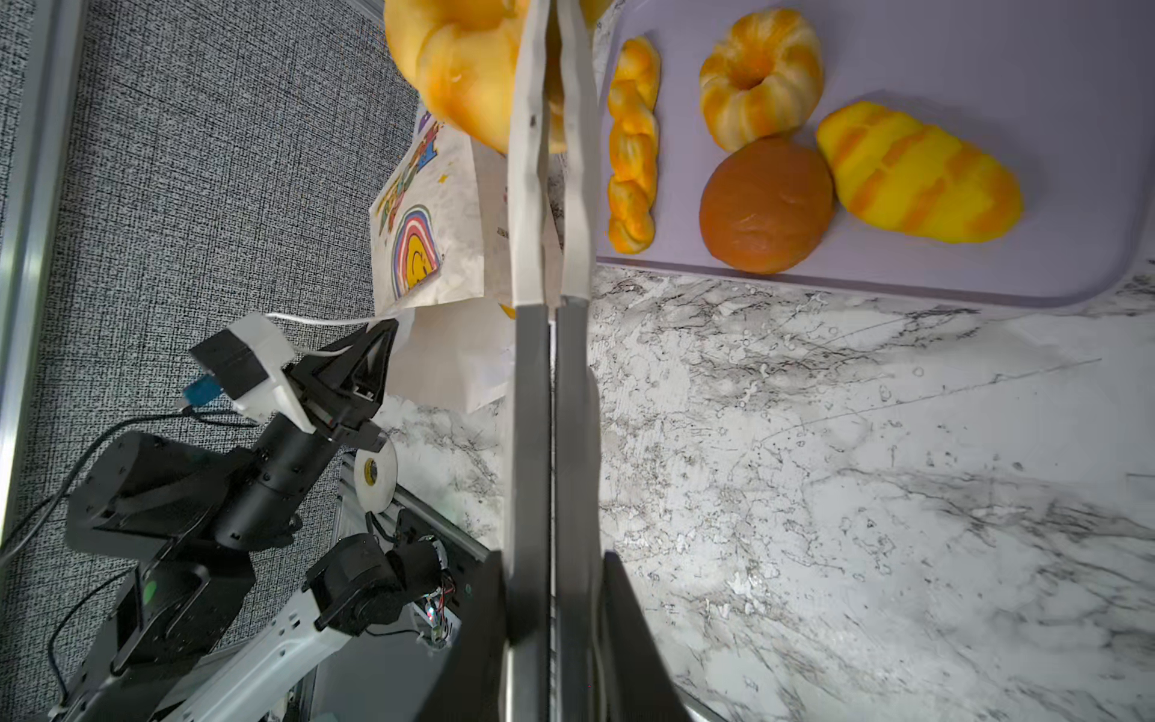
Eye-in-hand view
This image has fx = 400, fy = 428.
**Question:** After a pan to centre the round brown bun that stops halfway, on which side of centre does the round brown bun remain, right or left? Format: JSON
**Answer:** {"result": "right"}

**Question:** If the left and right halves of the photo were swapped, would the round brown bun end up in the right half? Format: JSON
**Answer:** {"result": "no"}

